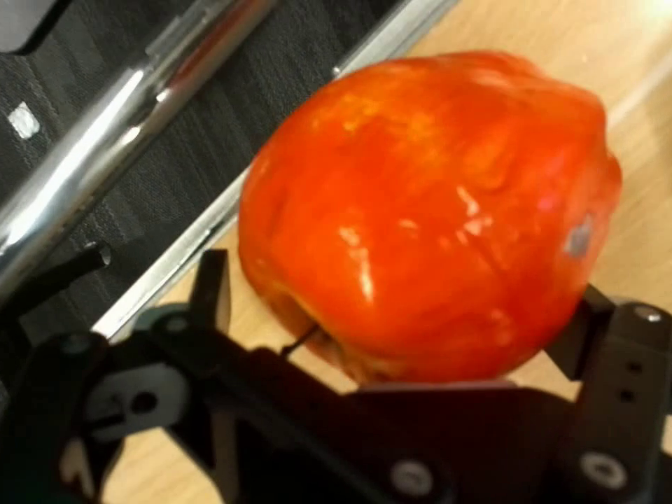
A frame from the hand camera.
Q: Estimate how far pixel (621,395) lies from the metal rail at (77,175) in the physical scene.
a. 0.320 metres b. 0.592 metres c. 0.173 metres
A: c.
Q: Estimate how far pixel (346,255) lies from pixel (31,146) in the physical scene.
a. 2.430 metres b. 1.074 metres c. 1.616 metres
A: b.
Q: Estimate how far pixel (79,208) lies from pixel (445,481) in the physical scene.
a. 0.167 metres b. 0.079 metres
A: a.
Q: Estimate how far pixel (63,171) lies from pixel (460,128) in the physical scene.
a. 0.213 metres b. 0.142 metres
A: b.
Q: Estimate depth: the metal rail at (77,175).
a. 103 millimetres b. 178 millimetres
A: b.
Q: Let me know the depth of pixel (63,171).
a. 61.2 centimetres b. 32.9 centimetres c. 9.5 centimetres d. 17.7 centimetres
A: d.
